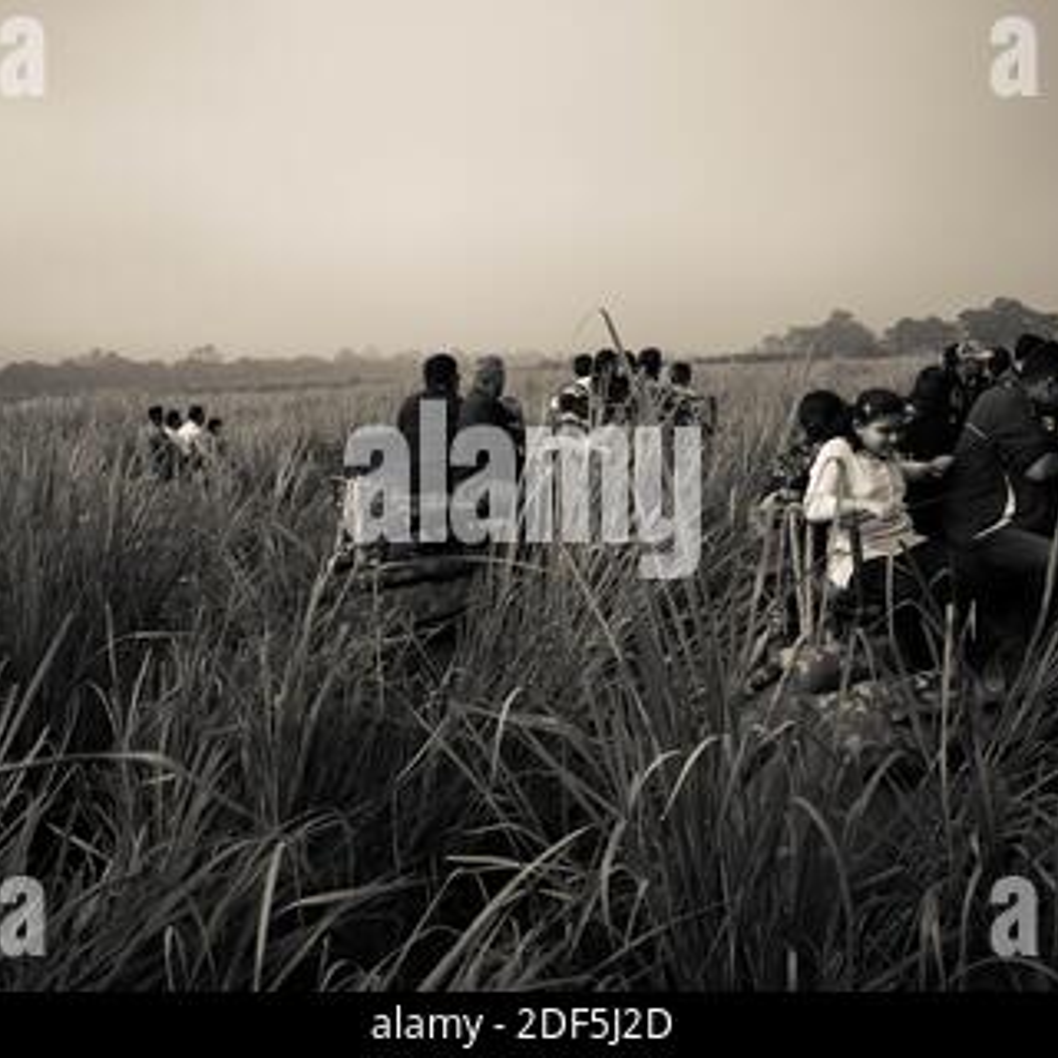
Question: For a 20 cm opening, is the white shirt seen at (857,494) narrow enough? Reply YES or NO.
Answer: NO

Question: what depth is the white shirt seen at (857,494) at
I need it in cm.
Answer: Around 400 cm.

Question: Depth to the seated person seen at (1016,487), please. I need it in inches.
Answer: Roughly 178 in from the viewpoint.

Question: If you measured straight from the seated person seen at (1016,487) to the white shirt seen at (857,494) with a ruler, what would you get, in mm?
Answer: 881 mm or so.

